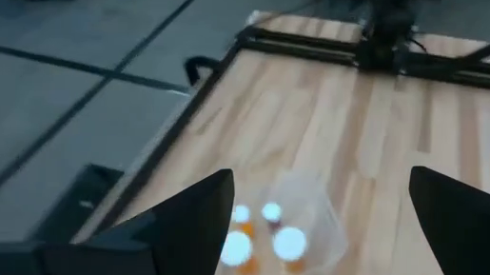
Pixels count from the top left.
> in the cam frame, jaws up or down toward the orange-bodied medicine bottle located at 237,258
Down
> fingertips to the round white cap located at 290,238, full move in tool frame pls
Left: 1.3 centimeters / down: 23.1 centimeters / forward: 24.9 centimeters
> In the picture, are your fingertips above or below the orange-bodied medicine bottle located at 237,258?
Above
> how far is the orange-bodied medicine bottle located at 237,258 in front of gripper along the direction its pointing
22.4 centimeters
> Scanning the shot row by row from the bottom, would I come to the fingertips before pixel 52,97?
Yes
